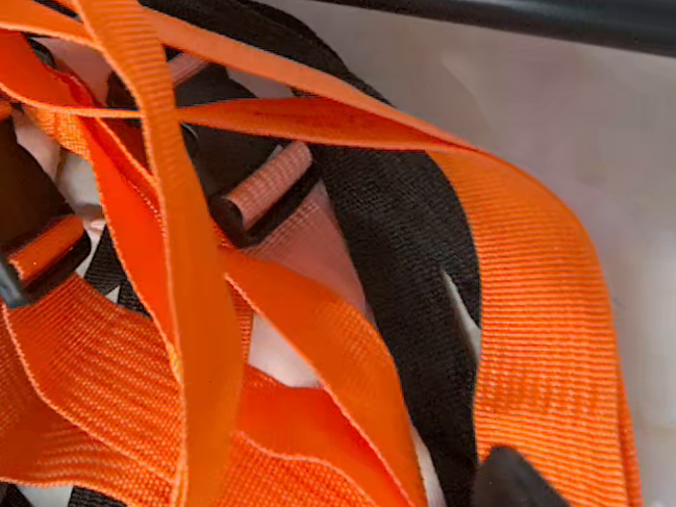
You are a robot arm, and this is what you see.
Input: the surface at (222, 205) further than 43 centimetres from cam
Output: No.
Input: How far does the surface at (107, 438) sit from the surface at (92, 349)? Round it. Don't use digits.
Output: Three centimetres.
Input: what depth is the surface at (266, 160) at
Round it. Don't use digits.
Output: Twenty-one centimetres.
Input: Estimate, in the real 3D scene, the distance from the surface at (462, 314) to the surface at (30, 421). Round it. Don't use digits.
Output: Fourteen centimetres.
